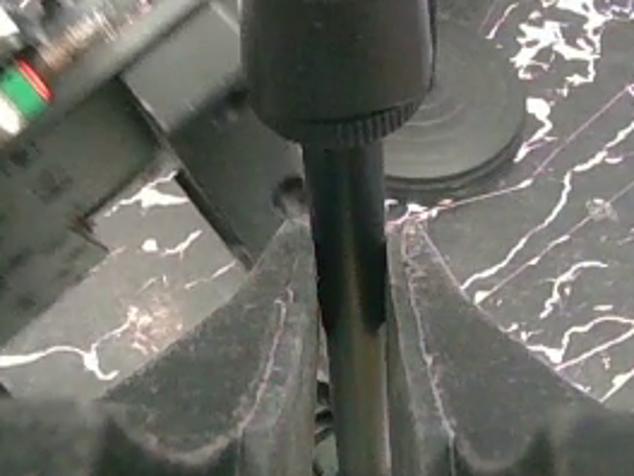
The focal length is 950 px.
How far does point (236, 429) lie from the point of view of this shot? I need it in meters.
0.074m.

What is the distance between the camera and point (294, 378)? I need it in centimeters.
9.2cm.

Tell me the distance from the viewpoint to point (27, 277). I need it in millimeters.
193mm.

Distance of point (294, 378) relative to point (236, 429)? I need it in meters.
0.019m.

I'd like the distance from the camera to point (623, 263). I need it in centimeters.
41.3cm.

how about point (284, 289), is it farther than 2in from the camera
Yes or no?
Yes.

